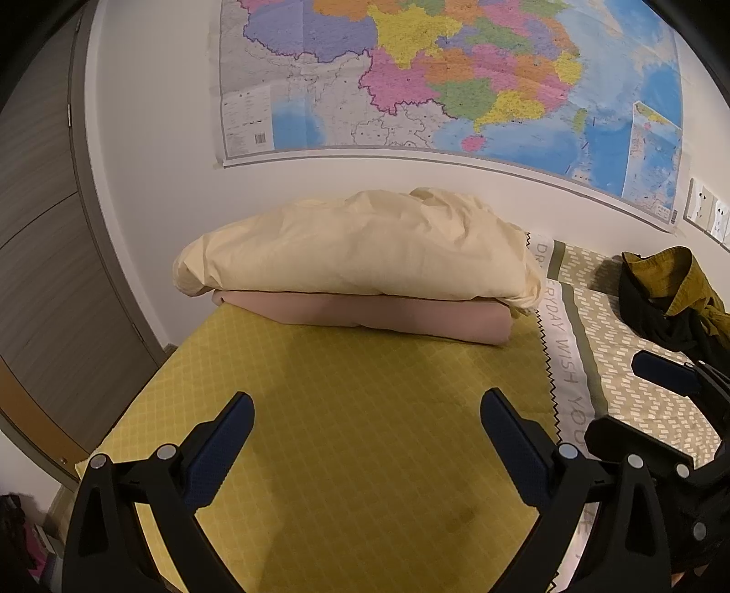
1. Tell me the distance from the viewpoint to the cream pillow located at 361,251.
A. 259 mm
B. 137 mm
A
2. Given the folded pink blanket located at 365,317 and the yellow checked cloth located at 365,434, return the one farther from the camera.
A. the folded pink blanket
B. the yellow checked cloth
A
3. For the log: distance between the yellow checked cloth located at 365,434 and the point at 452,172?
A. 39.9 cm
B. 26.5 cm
A
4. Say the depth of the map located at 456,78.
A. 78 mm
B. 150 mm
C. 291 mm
C
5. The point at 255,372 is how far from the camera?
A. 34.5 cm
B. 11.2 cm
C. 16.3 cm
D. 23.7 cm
D
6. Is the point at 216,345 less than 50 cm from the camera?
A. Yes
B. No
A
